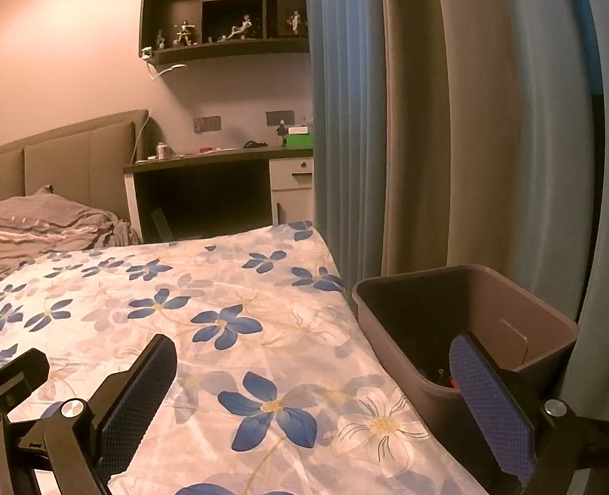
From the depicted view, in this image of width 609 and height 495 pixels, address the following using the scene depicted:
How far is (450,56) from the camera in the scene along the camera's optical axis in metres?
0.413

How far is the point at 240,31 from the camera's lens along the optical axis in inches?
63.10

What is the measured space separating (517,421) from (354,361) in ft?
0.984

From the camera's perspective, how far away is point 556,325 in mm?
321

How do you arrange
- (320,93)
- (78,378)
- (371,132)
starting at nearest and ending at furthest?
(78,378), (371,132), (320,93)

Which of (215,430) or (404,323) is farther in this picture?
(404,323)

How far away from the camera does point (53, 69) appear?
158.0cm

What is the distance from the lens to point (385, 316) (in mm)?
457

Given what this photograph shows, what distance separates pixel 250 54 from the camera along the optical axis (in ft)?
5.964

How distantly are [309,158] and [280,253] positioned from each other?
0.951 metres

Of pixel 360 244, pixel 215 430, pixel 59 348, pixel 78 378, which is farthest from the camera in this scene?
pixel 360 244

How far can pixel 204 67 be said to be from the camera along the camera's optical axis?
5.980 feet

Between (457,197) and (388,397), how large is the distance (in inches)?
13.37

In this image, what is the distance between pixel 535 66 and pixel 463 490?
1.552 feet

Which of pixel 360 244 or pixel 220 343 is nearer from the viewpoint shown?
pixel 220 343

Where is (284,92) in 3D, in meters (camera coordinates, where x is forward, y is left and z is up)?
(1.958, 0.132, 0.984)

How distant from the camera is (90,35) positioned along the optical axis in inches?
61.86

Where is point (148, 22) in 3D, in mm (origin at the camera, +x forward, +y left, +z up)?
(1482, 932, 1329)

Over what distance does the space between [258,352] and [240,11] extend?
1960 mm

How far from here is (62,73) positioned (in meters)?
1.610

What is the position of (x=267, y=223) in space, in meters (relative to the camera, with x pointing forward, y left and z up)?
(1.688, 0.188, 0.122)

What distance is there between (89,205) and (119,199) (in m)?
0.210

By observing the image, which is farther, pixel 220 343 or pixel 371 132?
pixel 371 132
